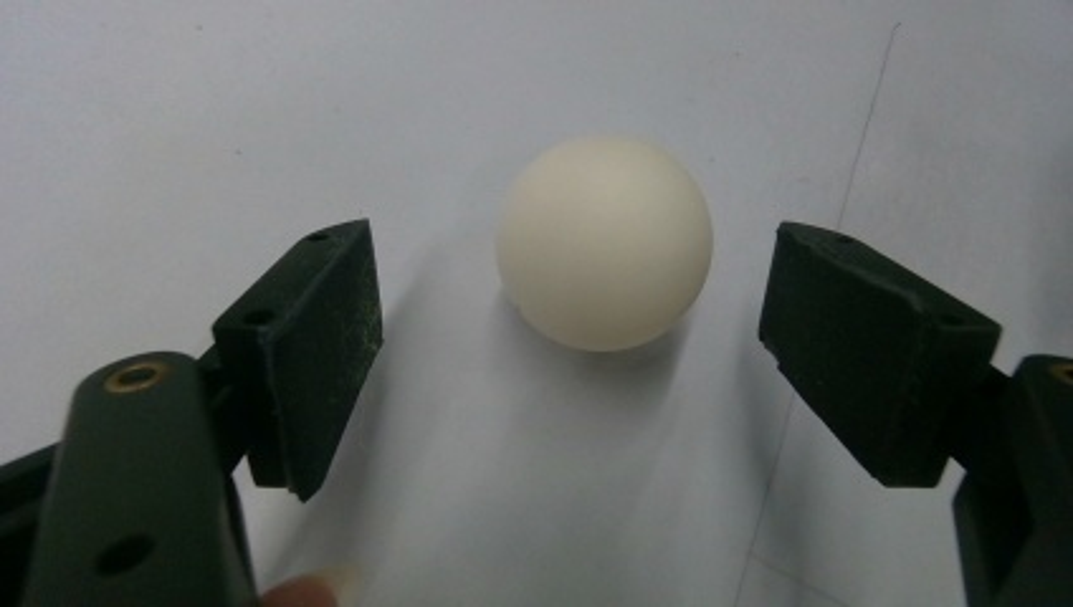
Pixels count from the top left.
The ball width?
a: 3.2 inches b: 0.7 inches c: 1.5 inches d: 0.3 inches

c

What's the range from the camera to the ball?
a: 6.0 inches b: 10.8 inches c: 3.4 inches

c

